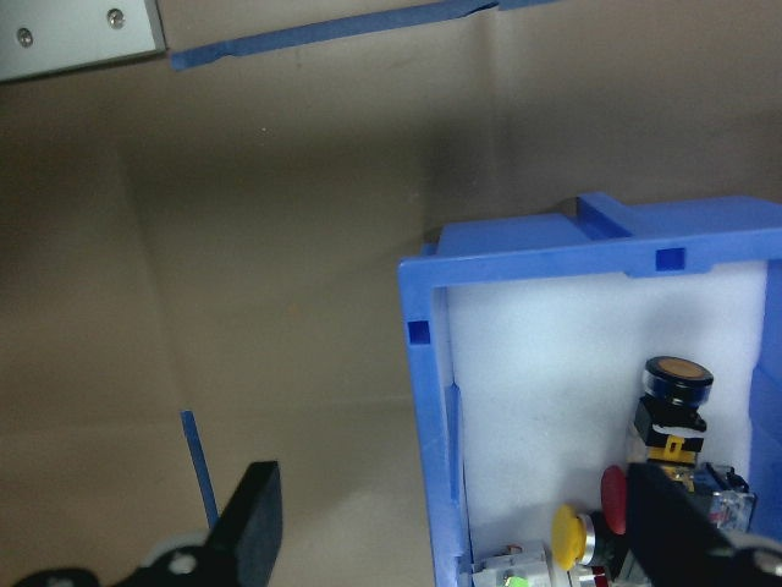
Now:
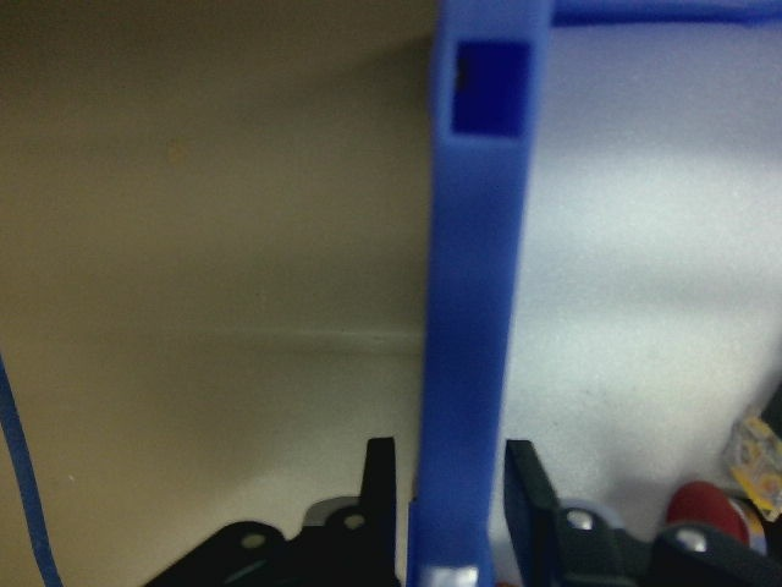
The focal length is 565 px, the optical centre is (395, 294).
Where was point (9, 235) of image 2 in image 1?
[208, 367]
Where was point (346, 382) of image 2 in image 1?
[399, 428]
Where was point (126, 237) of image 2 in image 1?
[271, 361]
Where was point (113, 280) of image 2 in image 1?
[264, 385]
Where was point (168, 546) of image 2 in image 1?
[303, 544]
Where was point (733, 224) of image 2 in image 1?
[594, 318]
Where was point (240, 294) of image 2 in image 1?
[334, 384]
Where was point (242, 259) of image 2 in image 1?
[334, 366]
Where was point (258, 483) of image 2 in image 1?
[354, 496]
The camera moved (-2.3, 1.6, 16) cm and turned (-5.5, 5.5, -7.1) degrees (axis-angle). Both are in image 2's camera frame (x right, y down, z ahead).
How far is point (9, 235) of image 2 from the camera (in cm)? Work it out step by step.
Match in image 1: (208, 367)
Lens distortion: small
With the camera's turn undone = (208, 367) rotated by (5.5, -5.5, 7.1) degrees = (143, 286)
Shift in x = 143 - 9 = 134 px
Pixels from centre = 143 - 395 = -252 px
Depth = (focal length * move right - pixels from centre * move ahead) / shift = (565 * (-2.3) - (-252) * 16) / 134 = (-1299.5 - (-4032)) / 134 = 2732.5 / 134 = 20.4 cm
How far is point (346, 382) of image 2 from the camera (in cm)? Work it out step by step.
Match in image 1: (399, 428)
Lens distortion: small
With the camera's turn undone = (399, 428) rotated by (5.5, -5.5, 7.1) degrees = (332, 369)
Shift in x = 332 - 346 = -14 px
Pixels from centre = 332 - 395 = -63 px
Depth = (focal length * move right - pixels from centre * move ahead) / shift = (565 * (-2.3) - (-63) * 16) / (-14) = (-1299.5 - (-1008)) / (-14) = -291.5 / (-14) = 20.8 cm
